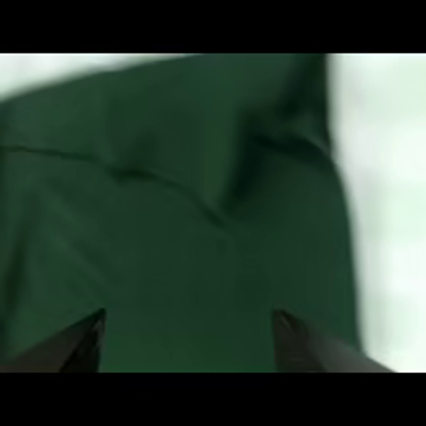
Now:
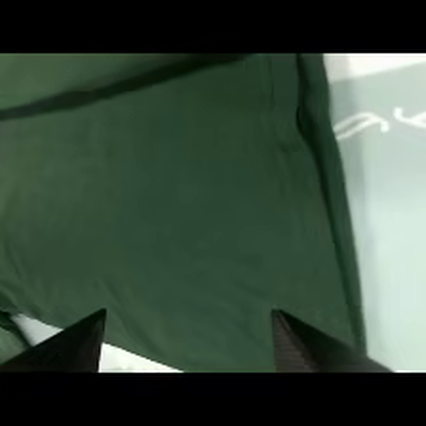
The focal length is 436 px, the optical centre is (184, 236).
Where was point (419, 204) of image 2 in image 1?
out of view
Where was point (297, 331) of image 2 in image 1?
on the gripper
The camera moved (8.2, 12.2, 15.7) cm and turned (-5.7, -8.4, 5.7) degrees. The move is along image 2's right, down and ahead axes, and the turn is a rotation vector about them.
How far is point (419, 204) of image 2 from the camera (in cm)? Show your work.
Same point in image 1: out of view, so can't triangulate
Depth ≈ 17.7 cm
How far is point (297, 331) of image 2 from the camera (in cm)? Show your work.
Same point in image 1: it moves with the camera, so can't triangulate
Depth ≈ 16.6 cm
